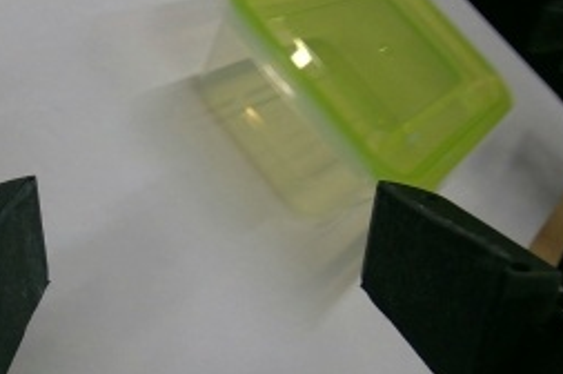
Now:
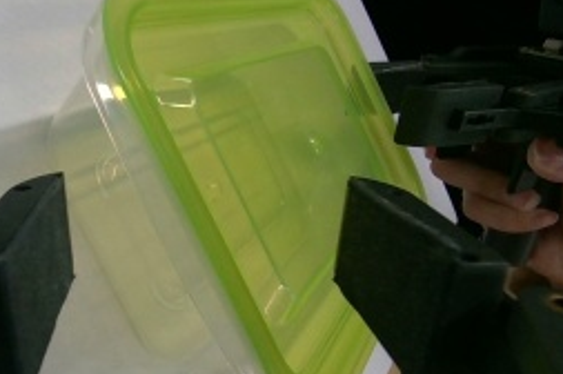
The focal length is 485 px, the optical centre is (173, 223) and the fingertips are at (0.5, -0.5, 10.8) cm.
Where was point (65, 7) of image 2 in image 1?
[196, 12]
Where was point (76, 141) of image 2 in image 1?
[219, 85]
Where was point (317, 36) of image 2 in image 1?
out of view
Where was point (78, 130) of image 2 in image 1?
[220, 79]
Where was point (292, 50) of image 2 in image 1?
out of view
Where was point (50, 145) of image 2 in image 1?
[201, 90]
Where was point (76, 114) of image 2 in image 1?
[214, 67]
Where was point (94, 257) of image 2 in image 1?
[242, 153]
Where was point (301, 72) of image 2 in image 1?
[366, 8]
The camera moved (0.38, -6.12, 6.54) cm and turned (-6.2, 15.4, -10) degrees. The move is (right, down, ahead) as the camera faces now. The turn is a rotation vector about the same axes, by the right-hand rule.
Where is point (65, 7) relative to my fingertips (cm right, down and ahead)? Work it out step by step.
In image 1: (196, 12)
Lens distortion: small
Corrected for the turn = (196, 12) rotated by (6.2, -15.4, 10) degrees = (106, -61)
Shift in y = -61 - 7 = -68 px
Pixels from centre = -61 - 223 = -284 px
Depth = (focal length * move down - pixels from centre * move ahead) / shift = (485 * (-6.12) - (-284) * 6.54) / (-68) = (-2968.2 - (-1857.36)) / (-68) = -1110.84 / (-68) = 16.3 cm
Right of the camera = (x - centre x) * depth / focal length = (65 - 173) * 16.3 / 485 = -3.6 cm
Down from the camera = (y - centre y) * depth / focal length = (7 - 223) * 16.3 / 485 = -7.3 cm
Offset = (right, down, depth) - fingertips = (-3.6, -7.3, 16.3) - (0.5, -0.5, 10.8) = (-4.1, -6.8, 5.5) cm
Would the fingertips close on that exact spot? no
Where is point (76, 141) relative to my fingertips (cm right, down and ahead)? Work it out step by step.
In image 1: (219, 85)
Lens distortion: small
Corrected for the turn = (219, 85) rotated by (6.2, -15.4, 10) degrees = (117, 25)
Shift in y = 25 - 141 = -116 px
Pixels from centre = 25 - 223 = -198 px
Depth = (focal length * move down - pixels from centre * move ahead) / shift = (485 * (-6.12) - (-198) * 6.54) / (-116) = (-2968.2 - (-1294.92)) / (-116) = -1673.28 / (-116) = 14.4 cm
Right of the camera = (x - centre x) * depth / focal length = (76 - 173) * 14.4 / 485 = -2.9 cm
Down from the camera = (y - centre y) * depth / focal length = (141 - 223) * 14.4 / 485 = -2.4 cm
Offset = (right, down, depth) - fingertips = (-2.9, -2.4, 14.4) - (0.5, -0.5, 10.8) = (-3.4, -1.9, 3.6) cm
Would the fingertips close on that exact spot? no
